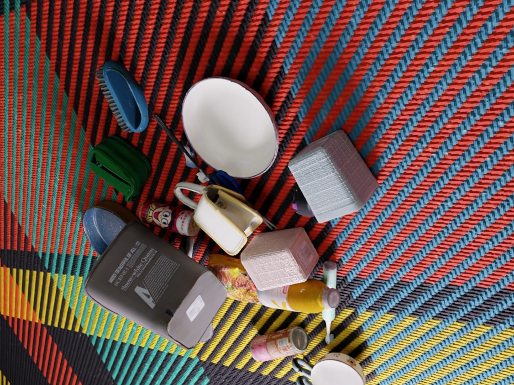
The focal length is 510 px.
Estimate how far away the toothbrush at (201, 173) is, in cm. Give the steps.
Edges: (153, 113), (206, 182)
Real span across the view ~ 16.5 cm
Span in pixels = sqrt((206 - 153)**2 + (182 - 113)**2) = 87 px
Distance from the camera = focal length * real span / span in pixels = 510 * 16.5 / 87 = 96.7 cm
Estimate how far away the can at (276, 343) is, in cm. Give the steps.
Edges: (250, 351), (307, 337)
Real span across the view ~ 13.3 cm
Span in pixels = sqrt((307 - 250)**2 + (351 - 337)**2) = 59 px
Distance from the camera = focal length * real span / span in pixels = 510 * 13.3 / 59 = 115.0 cm
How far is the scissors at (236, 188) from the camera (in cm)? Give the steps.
Edges: (208, 174), (276, 226)
Real span across the view ~ 15.9 cm
Span in pixels = sqrt((276 - 208)**2 + (226 - 174)**2) = 86 px
Distance from the camera = focal length * real span / span in pixels = 510 * 15.9 / 86 = 94.3 cm
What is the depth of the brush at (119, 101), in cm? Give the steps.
Edges: (107, 61), (142, 131)
Real span across the view ~ 14.8 cm
Span in pixels = sqrt((142 - 107)**2 + (131 - 61)**2) = 78 px
Distance from the camera = focal length * real span / span in pixels = 510 * 14.8 / 78 = 96.8 cm
